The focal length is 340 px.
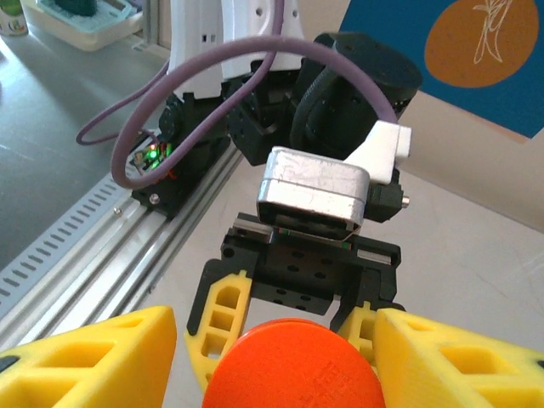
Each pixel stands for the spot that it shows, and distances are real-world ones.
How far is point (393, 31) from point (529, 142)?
336 millimetres

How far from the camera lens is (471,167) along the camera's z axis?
699 mm

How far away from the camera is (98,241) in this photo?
1.343 ft

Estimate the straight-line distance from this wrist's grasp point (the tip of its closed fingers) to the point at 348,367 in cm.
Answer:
2.3

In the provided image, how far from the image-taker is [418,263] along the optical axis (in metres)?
0.522

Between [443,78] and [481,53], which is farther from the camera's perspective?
[443,78]

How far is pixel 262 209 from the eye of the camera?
0.136 meters

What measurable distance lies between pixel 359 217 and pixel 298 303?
112 millimetres

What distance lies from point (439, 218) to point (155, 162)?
498 mm

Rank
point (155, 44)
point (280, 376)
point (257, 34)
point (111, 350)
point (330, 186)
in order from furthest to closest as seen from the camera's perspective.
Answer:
1. point (155, 44)
2. point (257, 34)
3. point (330, 186)
4. point (280, 376)
5. point (111, 350)

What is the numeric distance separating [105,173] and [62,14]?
390mm

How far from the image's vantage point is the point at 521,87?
0.571 meters

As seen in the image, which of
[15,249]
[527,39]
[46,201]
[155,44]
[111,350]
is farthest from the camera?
[155,44]

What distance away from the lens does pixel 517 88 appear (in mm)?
574

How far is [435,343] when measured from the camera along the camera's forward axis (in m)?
0.070

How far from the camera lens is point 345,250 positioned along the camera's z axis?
181 mm

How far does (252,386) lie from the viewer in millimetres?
87

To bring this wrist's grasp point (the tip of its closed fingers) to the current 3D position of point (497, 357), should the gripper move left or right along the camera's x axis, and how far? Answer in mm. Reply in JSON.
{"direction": "right", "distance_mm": 44}

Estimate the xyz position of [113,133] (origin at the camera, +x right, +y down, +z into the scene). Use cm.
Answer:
(-24.2, -10.8, 51.3)

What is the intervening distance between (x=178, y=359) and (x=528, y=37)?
2.239ft

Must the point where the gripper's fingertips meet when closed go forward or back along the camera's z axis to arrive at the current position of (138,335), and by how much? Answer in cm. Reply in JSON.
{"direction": "back", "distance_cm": 2.1}

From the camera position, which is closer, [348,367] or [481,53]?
[348,367]

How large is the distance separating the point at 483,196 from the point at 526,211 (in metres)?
0.095

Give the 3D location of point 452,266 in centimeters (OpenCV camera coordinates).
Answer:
(29.6, 10.1, 53.8)

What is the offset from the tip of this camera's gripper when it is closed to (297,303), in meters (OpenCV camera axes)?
(0.017, 0.030, 0.122)

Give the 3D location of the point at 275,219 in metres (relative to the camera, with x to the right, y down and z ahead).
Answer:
(0.002, 0.007, 0.146)

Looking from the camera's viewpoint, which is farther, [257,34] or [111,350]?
[257,34]
